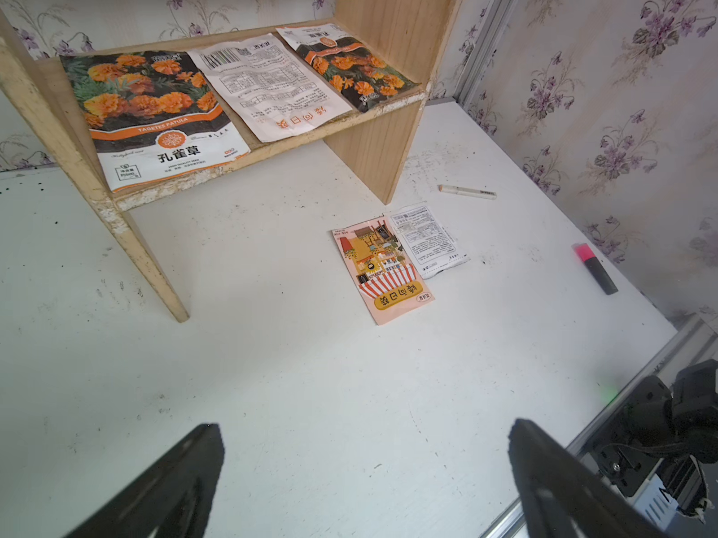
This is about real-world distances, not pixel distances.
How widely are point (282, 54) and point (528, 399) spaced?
0.555m

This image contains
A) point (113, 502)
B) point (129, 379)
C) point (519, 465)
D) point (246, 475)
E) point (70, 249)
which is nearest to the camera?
point (113, 502)

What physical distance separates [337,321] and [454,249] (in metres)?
0.260

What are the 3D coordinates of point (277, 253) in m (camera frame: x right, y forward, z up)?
(-0.130, 0.487, 0.023)

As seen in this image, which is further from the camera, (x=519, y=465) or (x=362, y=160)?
(x=362, y=160)

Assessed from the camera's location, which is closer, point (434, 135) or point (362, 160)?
point (362, 160)

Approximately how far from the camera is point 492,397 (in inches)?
17.11

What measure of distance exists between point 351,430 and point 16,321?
42.6cm

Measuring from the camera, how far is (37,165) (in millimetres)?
504

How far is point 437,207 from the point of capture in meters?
0.606

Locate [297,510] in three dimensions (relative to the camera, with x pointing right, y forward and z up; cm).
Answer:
(-6.6, 33.5, -24.7)

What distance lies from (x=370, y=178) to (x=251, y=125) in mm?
313

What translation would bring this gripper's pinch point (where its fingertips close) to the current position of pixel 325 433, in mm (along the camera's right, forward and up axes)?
(-43, 280, -140)

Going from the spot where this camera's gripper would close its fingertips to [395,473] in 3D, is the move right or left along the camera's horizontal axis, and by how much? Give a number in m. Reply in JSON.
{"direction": "right", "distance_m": 0.042}

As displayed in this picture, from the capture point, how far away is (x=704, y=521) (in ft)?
1.304

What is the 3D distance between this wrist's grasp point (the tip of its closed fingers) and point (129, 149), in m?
0.292

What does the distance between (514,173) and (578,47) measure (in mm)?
264

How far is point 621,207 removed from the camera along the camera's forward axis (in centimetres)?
65.0

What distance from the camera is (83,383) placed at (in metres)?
0.358

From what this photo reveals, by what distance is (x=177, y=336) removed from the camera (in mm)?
400

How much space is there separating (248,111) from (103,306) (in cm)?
30.9

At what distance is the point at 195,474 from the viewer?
3.19 inches

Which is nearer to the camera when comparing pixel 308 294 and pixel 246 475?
pixel 246 475

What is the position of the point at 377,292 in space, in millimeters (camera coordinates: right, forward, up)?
(30, 483, -35)

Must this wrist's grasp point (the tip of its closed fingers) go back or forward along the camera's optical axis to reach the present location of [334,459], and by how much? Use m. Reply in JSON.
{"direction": "forward", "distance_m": 0.268}

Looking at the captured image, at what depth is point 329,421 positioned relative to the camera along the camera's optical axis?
0.383 metres

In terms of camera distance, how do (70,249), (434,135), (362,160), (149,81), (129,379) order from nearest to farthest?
(149,81), (129,379), (70,249), (362,160), (434,135)
